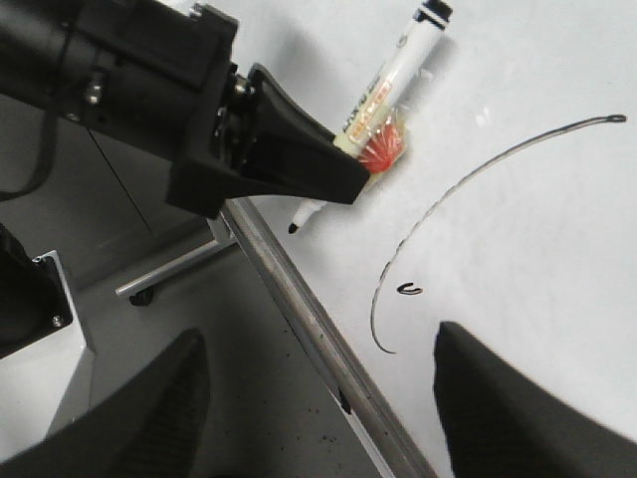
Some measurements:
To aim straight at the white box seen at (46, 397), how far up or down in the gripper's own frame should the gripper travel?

19.4 cm down.

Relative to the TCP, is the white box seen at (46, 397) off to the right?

No.

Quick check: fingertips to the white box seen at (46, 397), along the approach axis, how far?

22.6 cm.

